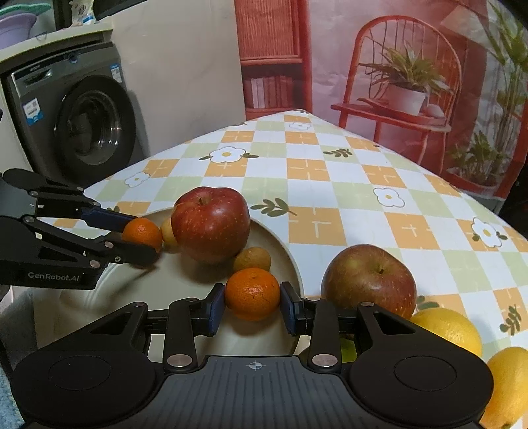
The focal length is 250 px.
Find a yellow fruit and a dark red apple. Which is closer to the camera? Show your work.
Yellow fruit: at (448, 323), depth ≈ 10.4 cm
Dark red apple: at (210, 219), depth ≈ 16.6 cm
Depths: 10.4 < 16.6
Closer to the camera: yellow fruit
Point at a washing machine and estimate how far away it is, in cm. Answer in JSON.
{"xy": [68, 102], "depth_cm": 63.0}
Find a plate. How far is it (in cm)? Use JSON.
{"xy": [177, 277], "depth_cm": 20.1}
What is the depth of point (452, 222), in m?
0.232
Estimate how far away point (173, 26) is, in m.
0.754
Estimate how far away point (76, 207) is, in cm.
17.3
